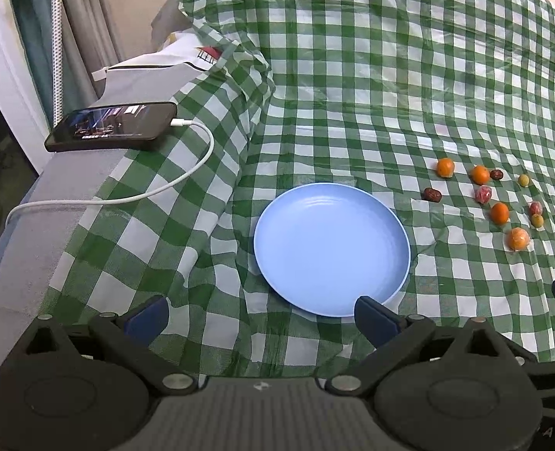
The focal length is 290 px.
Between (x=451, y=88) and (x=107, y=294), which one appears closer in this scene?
(x=107, y=294)

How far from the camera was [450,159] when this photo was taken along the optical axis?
441 millimetres

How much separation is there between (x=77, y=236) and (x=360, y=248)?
1.049ft

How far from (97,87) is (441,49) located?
0.89 meters

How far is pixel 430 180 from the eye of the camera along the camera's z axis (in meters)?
0.45

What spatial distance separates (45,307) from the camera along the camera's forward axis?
151 millimetres

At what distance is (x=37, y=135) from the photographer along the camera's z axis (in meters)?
0.66

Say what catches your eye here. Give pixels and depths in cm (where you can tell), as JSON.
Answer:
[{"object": "black phone", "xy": [112, 126], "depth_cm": 26.4}, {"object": "white charging cable", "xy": [180, 180]}, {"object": "empty light blue plate", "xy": [332, 249], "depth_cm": 36.3}, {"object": "cloth", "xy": [388, 68], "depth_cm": 51.6}]

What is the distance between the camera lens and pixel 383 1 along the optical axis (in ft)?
1.42

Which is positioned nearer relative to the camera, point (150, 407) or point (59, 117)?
point (150, 407)

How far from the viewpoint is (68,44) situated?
0.49 metres

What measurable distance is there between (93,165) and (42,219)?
7.6cm

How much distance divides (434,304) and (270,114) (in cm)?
45.3

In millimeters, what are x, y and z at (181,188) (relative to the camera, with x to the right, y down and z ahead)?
(-101, -39, 288)

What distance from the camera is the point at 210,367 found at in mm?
223

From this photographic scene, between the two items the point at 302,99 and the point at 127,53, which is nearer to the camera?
the point at 302,99

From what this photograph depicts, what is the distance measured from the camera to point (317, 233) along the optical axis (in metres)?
0.38

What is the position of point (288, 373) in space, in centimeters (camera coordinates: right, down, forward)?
(1.3, 14.9, 26.2)
